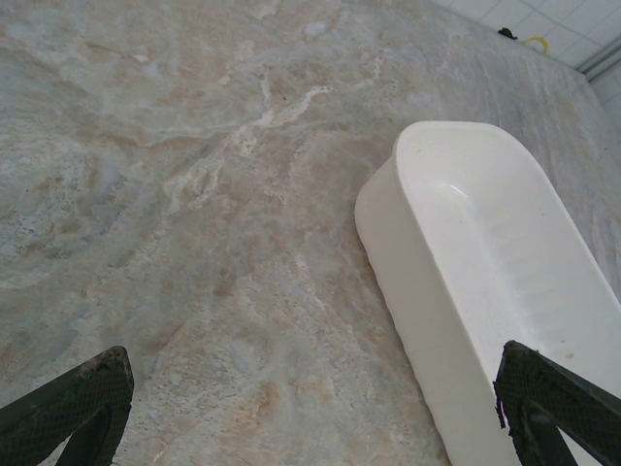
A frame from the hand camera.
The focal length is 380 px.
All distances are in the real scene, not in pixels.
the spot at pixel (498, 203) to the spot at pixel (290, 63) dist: 21.0cm
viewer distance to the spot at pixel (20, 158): 18.5cm
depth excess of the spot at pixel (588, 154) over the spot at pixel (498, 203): 21.7cm
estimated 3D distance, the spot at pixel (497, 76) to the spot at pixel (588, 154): 18.4cm
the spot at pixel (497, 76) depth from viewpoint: 49.9cm
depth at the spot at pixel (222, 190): 23.2cm
